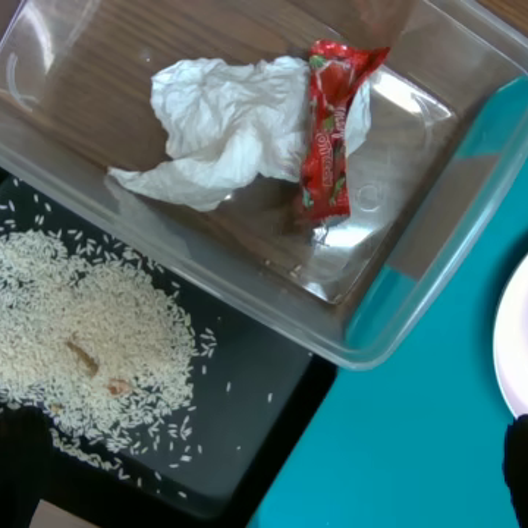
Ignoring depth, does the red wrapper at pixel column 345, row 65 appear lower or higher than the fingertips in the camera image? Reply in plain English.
The red wrapper at pixel column 345, row 65 is higher in the camera image.
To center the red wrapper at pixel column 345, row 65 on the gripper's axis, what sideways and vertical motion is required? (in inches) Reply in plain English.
To line the gripper up with the red wrapper at pixel column 345, row 65 in its own frame, it should move 1.6 inches to the right and 2.1 inches up.
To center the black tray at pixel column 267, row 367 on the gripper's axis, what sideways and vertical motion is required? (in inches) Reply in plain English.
To center the black tray at pixel column 267, row 367 on the tool axis, the gripper moves 0.4 inches to the left and 5.7 inches down.
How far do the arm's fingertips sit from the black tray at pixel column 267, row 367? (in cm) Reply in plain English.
The distance from the fingertips to the black tray at pixel column 267, row 367 is 25.1 centimetres.
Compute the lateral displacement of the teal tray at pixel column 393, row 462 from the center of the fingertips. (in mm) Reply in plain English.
Laterally, the teal tray at pixel column 393, row 462 lies away from the gripper tips by 84 millimetres to the right.
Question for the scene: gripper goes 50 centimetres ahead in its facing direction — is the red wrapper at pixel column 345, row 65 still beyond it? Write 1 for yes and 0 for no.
0
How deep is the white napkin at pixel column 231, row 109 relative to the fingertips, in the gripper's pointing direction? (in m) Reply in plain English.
For the fingertips to be even with the white napkin at pixel column 231, row 109, the arm must advance 0.220 metres.
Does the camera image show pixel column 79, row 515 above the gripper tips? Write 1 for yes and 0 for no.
0.
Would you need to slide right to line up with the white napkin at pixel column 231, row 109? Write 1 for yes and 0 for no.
0
